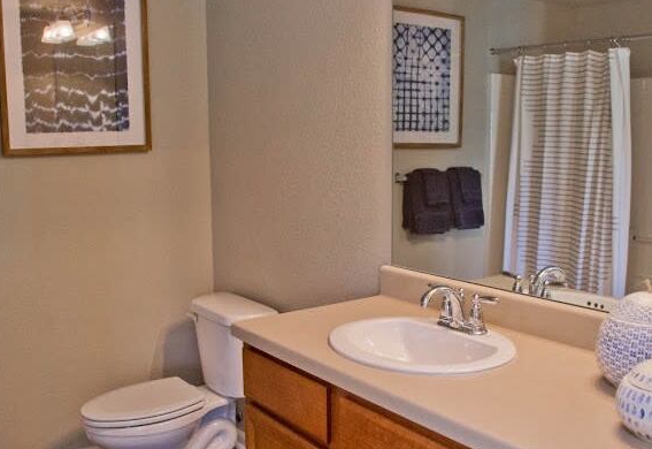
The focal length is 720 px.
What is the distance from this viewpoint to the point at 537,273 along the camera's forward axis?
6.18ft

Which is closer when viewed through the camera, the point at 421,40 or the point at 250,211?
the point at 421,40

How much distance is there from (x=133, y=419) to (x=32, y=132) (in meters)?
1.10

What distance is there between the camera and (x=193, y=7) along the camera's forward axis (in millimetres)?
2997

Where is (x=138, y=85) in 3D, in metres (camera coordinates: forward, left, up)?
(2.86, 0.74, 0.55)

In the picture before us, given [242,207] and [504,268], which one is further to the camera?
[242,207]

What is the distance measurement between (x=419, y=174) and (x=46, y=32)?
57.7 inches

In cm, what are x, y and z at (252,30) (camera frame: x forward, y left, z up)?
(272, 28, 73)

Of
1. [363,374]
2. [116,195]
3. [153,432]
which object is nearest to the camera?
[363,374]

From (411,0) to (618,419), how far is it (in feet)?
4.62

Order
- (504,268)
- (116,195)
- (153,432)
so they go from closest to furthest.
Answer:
(504,268), (153,432), (116,195)

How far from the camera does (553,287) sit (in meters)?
1.84

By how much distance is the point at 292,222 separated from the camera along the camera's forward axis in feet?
8.49

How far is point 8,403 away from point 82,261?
589 millimetres

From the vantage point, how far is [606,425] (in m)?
1.27

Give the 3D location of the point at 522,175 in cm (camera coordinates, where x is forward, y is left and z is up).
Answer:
(194, -53, 13)

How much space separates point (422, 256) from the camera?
2.22 metres

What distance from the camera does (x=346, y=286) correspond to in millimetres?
2400

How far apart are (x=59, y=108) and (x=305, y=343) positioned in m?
1.49

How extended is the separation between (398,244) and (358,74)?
0.56 metres

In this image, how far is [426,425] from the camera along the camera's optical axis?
138 centimetres

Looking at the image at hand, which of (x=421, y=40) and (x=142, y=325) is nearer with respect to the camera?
(x=421, y=40)

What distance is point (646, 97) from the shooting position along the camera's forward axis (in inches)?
63.5
